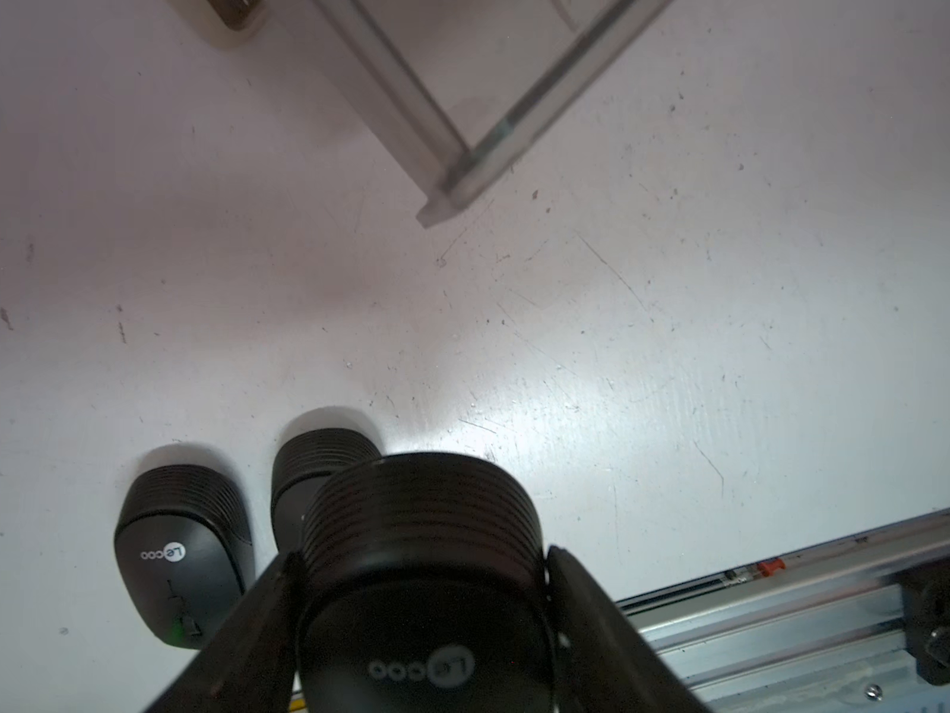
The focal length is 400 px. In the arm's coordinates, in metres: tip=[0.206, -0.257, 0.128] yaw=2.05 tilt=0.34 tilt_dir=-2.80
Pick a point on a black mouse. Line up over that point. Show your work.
Black mouse: pixel (423, 617)
Going straight down, the gripper lands at: (421, 576)
Offset right in the picture ~ 0.000 m
Offset up in the picture ~ 0.004 m
Picture right, in the arm's axes = (cos(yaw), sin(yaw)) = (cos(2.05), sin(2.05)) = (-0.461, 0.887)
Picture up, in the arm's axes = (-sin(yaw), cos(yaw)) = (-0.887, -0.461)
Move = offset right * picture right + offset up * picture up = 0.000 * (-0.461, 0.887) + 0.004 * (-0.887, -0.461) = (-0.004, -0.002) m
Goal = tip + move = (0.206, -0.257) + (-0.004, -0.002) = (0.202, -0.259) m
Length of the move = sqrt((-0.004)**2 + (-0.002)**2) = 0.004 m
Lined up to begin with (within 0.02 m)? 0.004 < 0.02, so yes
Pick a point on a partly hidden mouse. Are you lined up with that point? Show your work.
Partly hidden mouse: pixel (319, 462)
Going straight down, the gripper lands at: (421, 576)
Offset right in the picture ~ -0.044 m
Offset up in the picture ~ -0.011 m (measured in the arm's xy plane; from this camera angle, the point appears above the landing spot)
Picture right, in the arm's axes = (cos(yaw), sin(yaw)) = (cos(2.05), sin(2.05)) = (-0.461, 0.887)
Picture up, in the arm's axes = (-sin(yaw), cos(yaw)) = (-0.887, -0.461)
Move = offset right * picture right + offset up * picture up = -0.044 * (-0.461, 0.887) + (-0.011) * (-0.887, -0.461) = (0.030, -0.034) m
Goal = tip + move = (0.206, -0.257) + (0.030, -0.034) = (0.236, -0.291) m
Length of the move = sqrt(0.030**2 + (-0.034)**2) = 0.045 m
Lined up (within 0.02 m)? 0.045 >= 0.02, so no
